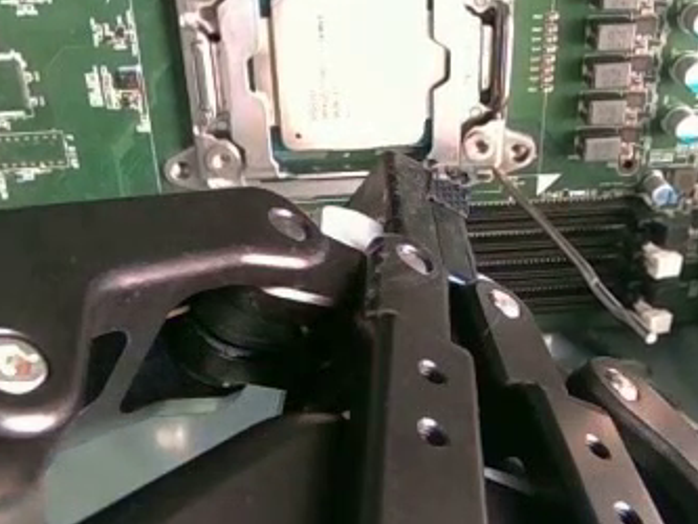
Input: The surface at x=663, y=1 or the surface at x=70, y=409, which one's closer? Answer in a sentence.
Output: The surface at x=70, y=409 sits closer.
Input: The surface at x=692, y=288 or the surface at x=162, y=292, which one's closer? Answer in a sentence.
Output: The surface at x=162, y=292 sits closer.
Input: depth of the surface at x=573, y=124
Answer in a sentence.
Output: I'd say 22.9cm.
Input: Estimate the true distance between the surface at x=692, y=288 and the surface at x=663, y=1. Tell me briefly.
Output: About 9.3cm apart.
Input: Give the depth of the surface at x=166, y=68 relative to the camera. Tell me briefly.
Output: 21.5cm, roughly.
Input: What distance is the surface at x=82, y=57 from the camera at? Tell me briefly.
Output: 21.2cm, roughly.
